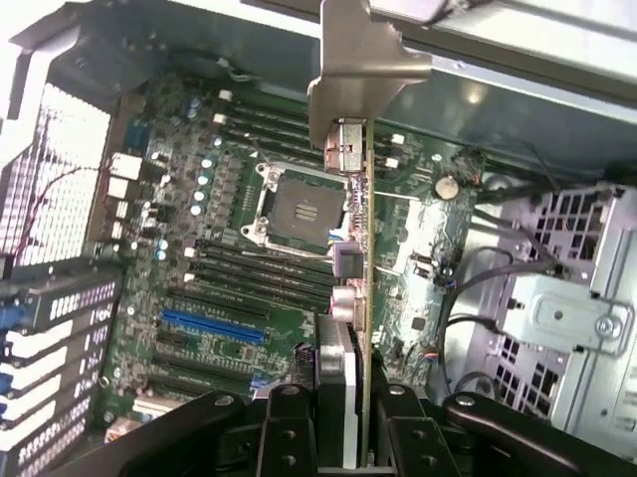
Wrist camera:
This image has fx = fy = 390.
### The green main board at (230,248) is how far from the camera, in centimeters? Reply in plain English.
34.0 centimeters from the camera.

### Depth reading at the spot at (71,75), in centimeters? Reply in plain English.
The spot at (71,75) sits about 23.1 centimeters away.

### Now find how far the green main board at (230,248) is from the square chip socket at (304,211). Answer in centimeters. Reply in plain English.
~7.2 centimeters

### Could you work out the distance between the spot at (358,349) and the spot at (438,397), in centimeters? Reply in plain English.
It comes to 27.2 centimeters.

